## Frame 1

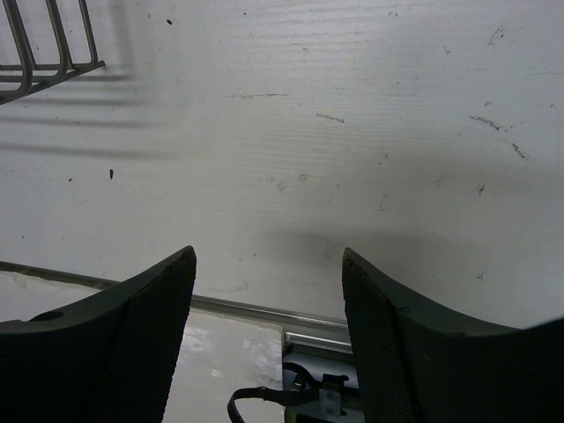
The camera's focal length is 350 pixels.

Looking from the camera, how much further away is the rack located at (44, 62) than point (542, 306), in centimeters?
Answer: 3.2
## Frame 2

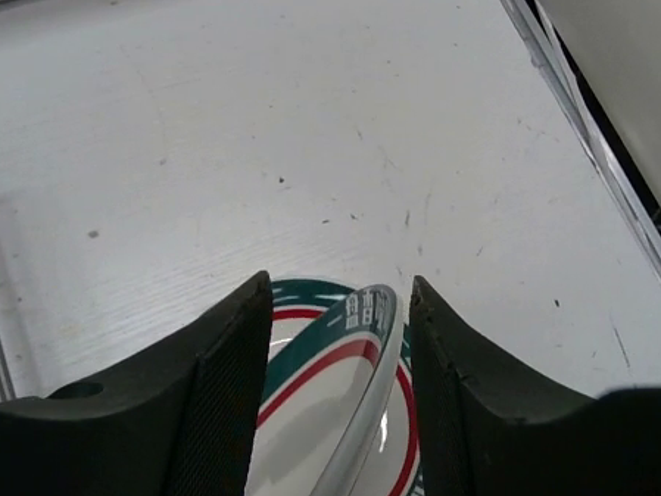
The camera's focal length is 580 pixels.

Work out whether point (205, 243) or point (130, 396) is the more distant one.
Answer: point (205, 243)
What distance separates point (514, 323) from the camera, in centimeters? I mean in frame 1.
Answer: 21.3
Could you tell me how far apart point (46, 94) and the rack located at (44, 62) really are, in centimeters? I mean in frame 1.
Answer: 2.2
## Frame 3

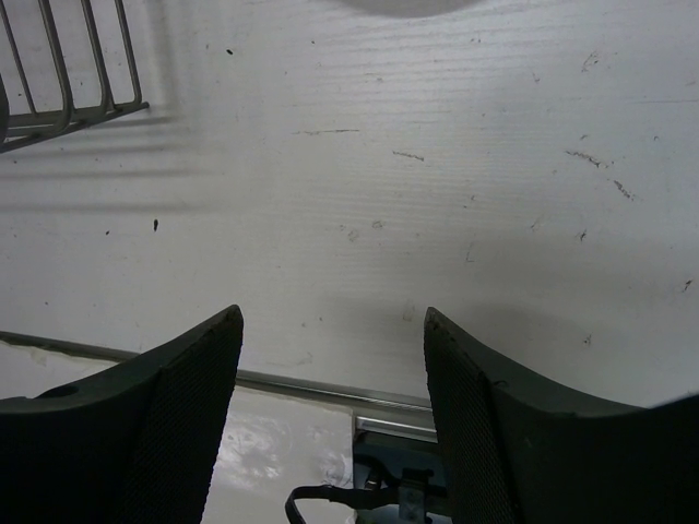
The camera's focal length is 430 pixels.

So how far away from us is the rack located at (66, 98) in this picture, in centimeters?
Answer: 26.0
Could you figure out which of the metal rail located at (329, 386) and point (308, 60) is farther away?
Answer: metal rail located at (329, 386)
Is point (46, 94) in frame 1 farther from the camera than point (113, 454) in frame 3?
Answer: Yes
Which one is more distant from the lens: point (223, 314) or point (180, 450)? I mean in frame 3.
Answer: point (223, 314)
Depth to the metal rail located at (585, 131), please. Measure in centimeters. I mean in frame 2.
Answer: 48.2
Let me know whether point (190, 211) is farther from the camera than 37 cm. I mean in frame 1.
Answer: No
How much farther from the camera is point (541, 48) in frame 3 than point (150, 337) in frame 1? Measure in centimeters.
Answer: 8.3
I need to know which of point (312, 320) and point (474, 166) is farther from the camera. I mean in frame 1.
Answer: point (312, 320)
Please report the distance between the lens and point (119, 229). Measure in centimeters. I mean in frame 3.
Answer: 28.7
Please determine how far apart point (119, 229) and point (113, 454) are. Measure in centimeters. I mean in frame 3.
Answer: 25.5
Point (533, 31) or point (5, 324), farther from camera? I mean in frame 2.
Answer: point (533, 31)
